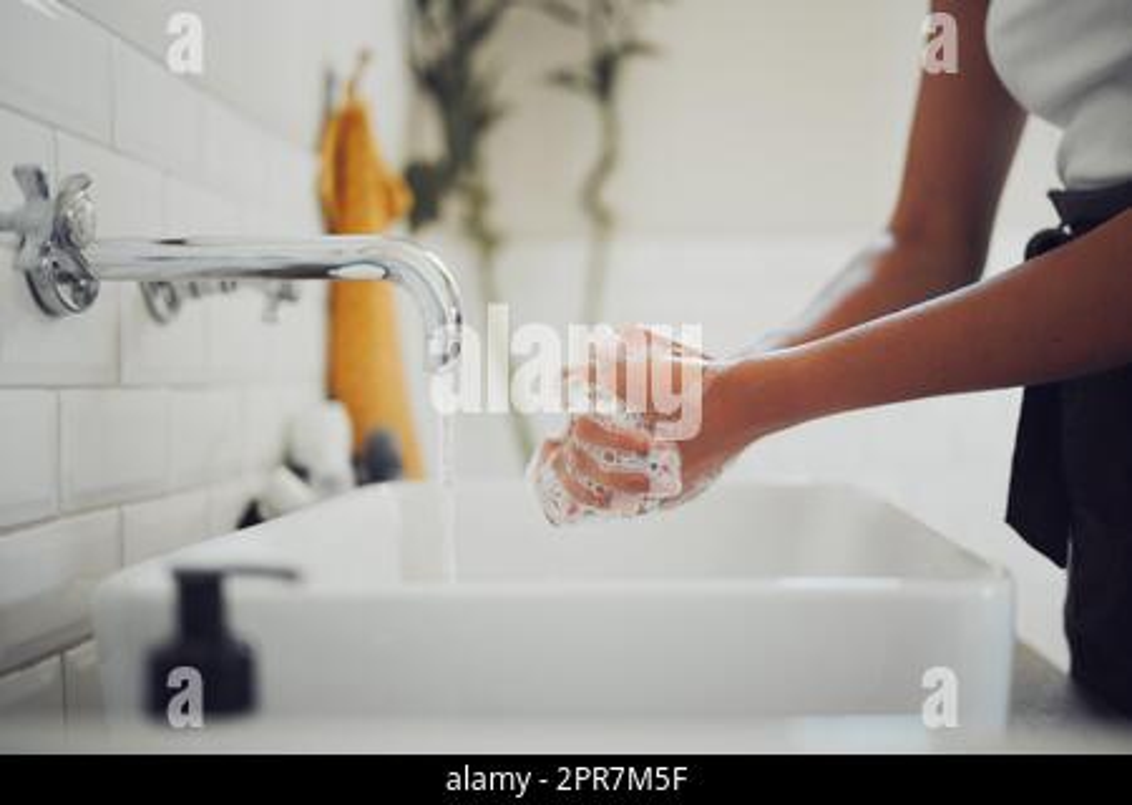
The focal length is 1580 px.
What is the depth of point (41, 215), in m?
0.840
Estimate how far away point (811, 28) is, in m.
1.175
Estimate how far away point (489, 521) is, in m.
1.196
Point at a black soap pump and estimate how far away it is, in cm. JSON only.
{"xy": [207, 647], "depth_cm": 76.9}
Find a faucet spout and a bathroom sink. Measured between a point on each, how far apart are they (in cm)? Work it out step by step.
Faucet spout: pixel (300, 267), depth ≈ 83.6 cm
Bathroom sink: pixel (592, 612), depth ≈ 77.6 cm
Difference in the image plane ≈ 23.3 cm
Depth difference = 83.6 − 77.6 = 6.0 cm
Total distance = √(difference in the image plane² + depth difference²) = √(23.3² + 6.0²) = 24.1 cm
